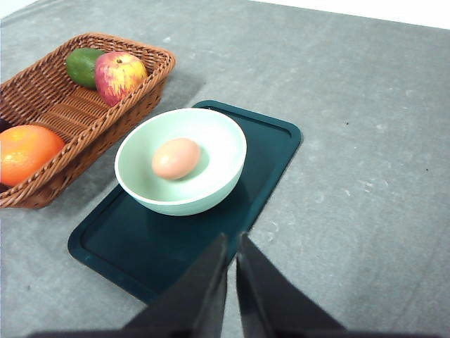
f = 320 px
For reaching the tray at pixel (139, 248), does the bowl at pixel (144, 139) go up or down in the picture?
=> down
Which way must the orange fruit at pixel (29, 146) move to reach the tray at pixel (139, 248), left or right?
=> right
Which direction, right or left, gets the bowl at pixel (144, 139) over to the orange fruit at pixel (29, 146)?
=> left
